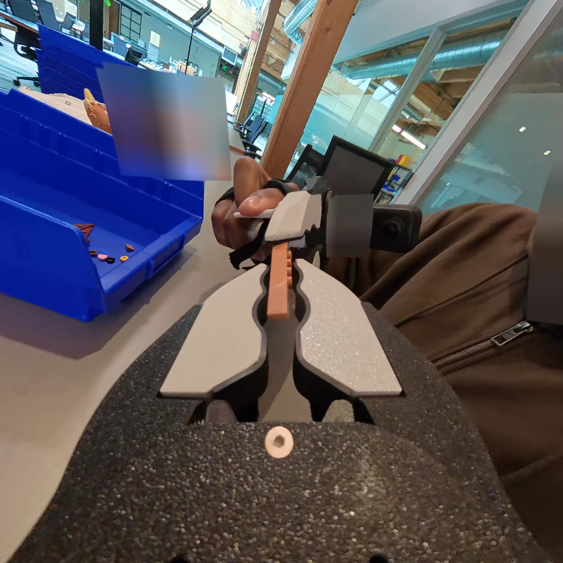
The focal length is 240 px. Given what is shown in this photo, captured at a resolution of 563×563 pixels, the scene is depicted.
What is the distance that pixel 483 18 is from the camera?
1.917m

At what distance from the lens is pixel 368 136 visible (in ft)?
10.295

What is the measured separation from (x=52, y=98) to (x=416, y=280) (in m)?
0.829

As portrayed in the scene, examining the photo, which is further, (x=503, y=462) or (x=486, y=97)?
(x=486, y=97)

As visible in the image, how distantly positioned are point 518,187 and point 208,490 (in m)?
2.416

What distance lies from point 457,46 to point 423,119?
4.576ft

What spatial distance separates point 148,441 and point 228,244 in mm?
200

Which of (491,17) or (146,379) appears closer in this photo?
(146,379)

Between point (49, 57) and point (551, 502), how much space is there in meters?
1.252

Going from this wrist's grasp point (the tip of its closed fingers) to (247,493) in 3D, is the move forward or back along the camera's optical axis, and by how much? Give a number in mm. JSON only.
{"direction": "back", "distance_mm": 101}

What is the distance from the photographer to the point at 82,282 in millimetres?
174

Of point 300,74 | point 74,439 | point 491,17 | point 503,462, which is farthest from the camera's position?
point 491,17

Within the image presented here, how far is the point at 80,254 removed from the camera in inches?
6.18

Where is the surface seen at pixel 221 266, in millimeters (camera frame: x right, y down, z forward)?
(-92, -23, 363)

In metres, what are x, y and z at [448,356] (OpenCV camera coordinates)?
(0.183, 0.082, 0.259)

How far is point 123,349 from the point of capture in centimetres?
20.4

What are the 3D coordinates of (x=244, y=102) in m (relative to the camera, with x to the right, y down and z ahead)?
(-0.769, -3.763, 4.973)

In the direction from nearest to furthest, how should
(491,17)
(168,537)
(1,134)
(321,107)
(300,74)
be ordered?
(168,537) < (1,134) < (300,74) < (491,17) < (321,107)

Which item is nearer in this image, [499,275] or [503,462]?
[503,462]

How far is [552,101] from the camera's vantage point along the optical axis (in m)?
1.550

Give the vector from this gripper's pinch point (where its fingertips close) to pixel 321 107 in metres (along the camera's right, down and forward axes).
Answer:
(0.720, -3.148, 4.134)

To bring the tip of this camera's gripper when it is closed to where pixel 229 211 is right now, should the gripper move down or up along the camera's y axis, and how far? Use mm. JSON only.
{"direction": "up", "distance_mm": 55}

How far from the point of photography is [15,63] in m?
3.133

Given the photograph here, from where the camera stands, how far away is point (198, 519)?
0.040 meters

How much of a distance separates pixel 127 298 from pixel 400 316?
1.090 feet

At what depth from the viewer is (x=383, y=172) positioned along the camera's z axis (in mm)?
862

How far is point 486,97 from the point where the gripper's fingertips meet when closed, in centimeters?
250.3
